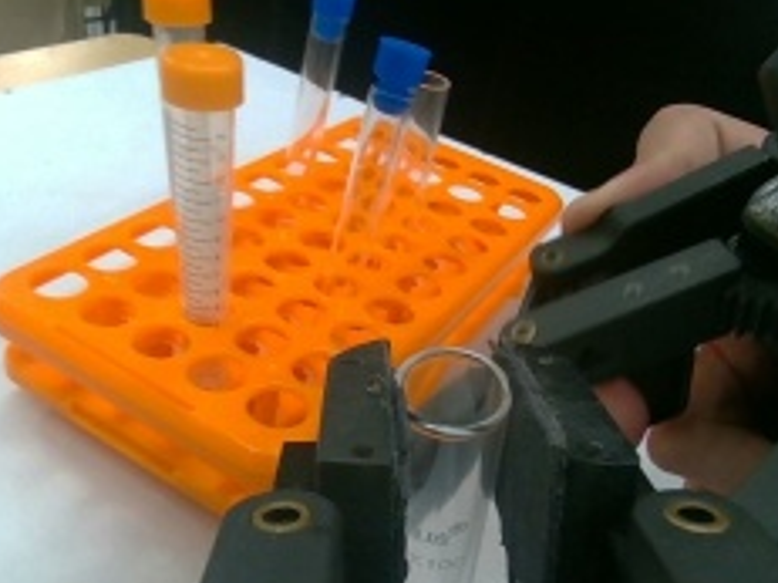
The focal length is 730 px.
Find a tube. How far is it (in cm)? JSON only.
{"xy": [200, 65], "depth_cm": 18.3}
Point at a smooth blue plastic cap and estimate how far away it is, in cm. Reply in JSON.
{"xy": [402, 58], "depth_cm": 22.2}
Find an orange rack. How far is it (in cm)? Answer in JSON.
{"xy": [193, 395], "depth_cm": 21.1}
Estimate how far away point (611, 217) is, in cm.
16.9
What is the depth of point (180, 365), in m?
0.22
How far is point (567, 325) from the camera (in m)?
0.15
